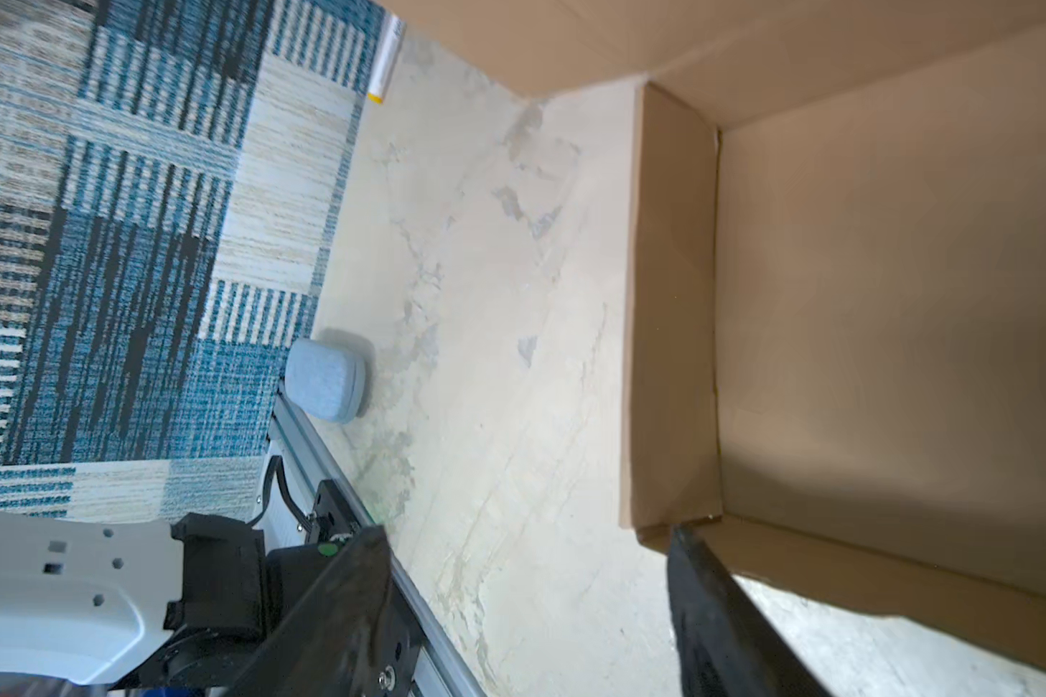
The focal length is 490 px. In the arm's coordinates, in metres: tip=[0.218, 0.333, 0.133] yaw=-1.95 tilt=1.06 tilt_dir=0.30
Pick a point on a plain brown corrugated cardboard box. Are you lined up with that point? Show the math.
Plain brown corrugated cardboard box: at (922, 382)
Going straight down, the gripper lands at: (787, 507)
Offset right in the image ≈ 0.046 m
Offset up in the image ≈ 0.039 m
Image right, in the arm's axes = (cos(yaw), sin(yaw)) = (cos(-1.95), sin(-1.95)) = (-0.370, -0.929)
Image up, in the arm's axes = (-sin(yaw), cos(yaw)) = (0.929, -0.370)
Move = offset right · image right + offset up · image up = 0.046 · (-0.370, -0.929) + 0.039 · (0.929, -0.370) = (0.019, -0.057) m
New position = tip + move = (0.218, 0.333) + (0.019, -0.057) = (0.237, 0.276) m
Length of the move = √(0.019² + (-0.057)²) = 0.060 m
Lined up (within 0.02 m)? 0.060 ≥ 0.02, so no
